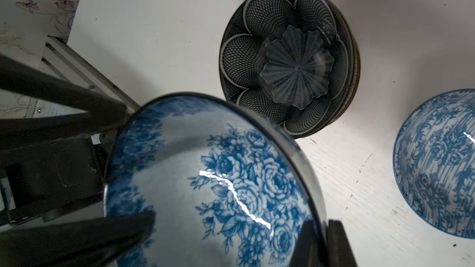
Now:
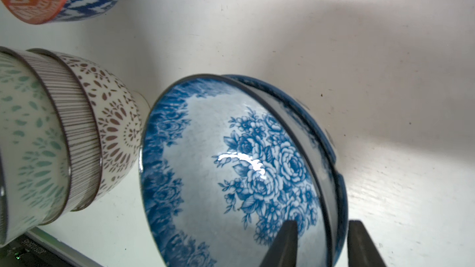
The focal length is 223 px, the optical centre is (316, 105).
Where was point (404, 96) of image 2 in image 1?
out of view
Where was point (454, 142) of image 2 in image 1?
out of view
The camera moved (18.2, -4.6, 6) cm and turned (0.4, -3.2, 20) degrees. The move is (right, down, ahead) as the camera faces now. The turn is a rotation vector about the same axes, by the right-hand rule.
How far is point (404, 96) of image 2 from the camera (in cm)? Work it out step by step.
Match in image 1: out of view, so can't triangulate
Estimated depth: about 13.8 cm
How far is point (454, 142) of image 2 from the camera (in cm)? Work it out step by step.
Match in image 1: out of view, so can't triangulate
Estimated depth: about 13.3 cm
